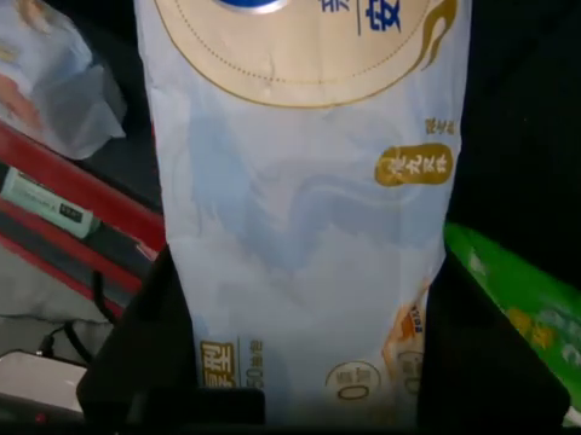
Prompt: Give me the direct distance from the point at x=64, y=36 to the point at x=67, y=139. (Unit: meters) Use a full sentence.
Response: The distance from the point at x=64, y=36 to the point at x=67, y=139 is 0.078 meters.

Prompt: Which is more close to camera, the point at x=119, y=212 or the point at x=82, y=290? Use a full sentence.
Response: Between the point at x=119, y=212 and the point at x=82, y=290, the one more in the foreground is the point at x=119, y=212.

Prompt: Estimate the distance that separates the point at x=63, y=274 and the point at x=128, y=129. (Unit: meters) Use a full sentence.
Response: The point at x=63, y=274 and the point at x=128, y=129 are 0.896 meters apart.

